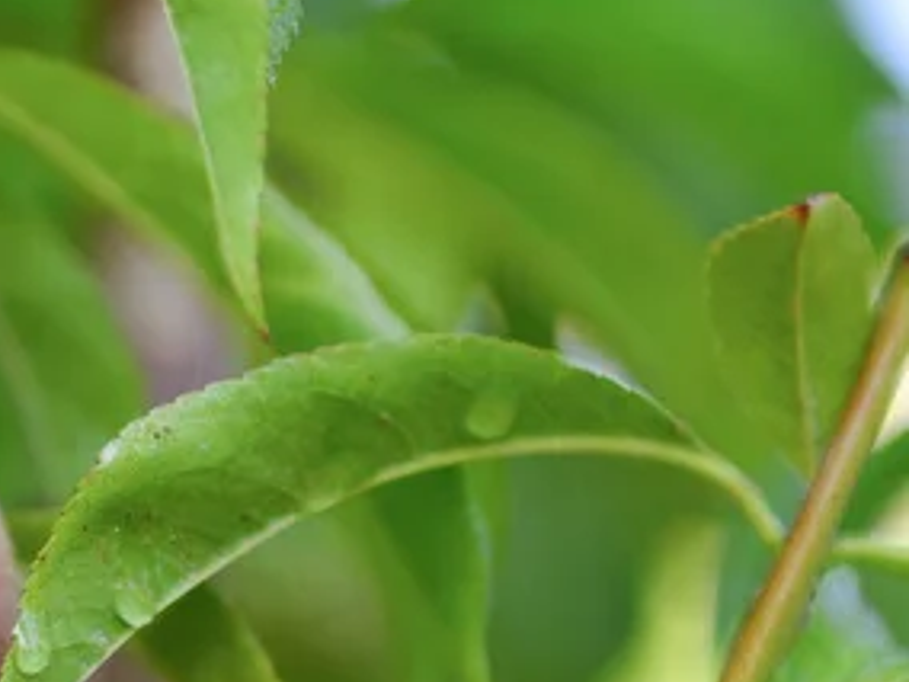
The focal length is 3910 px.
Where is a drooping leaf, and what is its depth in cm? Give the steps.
Pixel: (286, 478)
Opposite edges: (24, 600), (600, 376)
Apparent size = √((600 - 24)² + (600 - 376)²) = 618 px
Real size ≈ 5.2 cm
Depth = focal length × real size / apparent size = 3910 × 5.2 / 618 = 32.9 cm
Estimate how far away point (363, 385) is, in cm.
33.4
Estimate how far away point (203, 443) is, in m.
0.33
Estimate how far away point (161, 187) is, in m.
0.39
